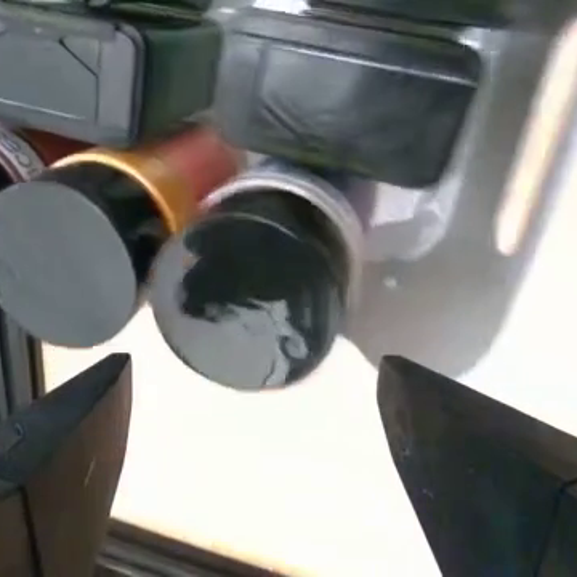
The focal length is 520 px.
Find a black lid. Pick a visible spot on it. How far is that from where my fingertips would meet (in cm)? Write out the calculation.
Where the fingertips would meet: pixel (260, 384), depth ≈ 11.0 cm
Black lid: pixel (249, 286), depth ≈ 10.5 cm
Ahead = object depth - fingertip depth = 10.5 - 11.0 = -0.5 cm
Right of the fingertips ≈ -0.3 cm
Down from the fingertips ≈ -2.1 cm
Total distance = sqrt(ahead^2 + right^2 + down^2) = sqrt((-0.5)^2 + (-0.3)^2 + (-2.1)^2) = 2.2 cm
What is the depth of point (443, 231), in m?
0.201
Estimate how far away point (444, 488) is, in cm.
8.1
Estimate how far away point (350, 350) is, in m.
0.237
